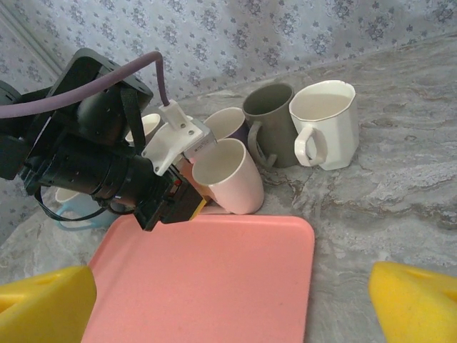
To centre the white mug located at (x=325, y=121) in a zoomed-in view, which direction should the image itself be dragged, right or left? Left.
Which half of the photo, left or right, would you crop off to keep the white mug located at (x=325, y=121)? Left.
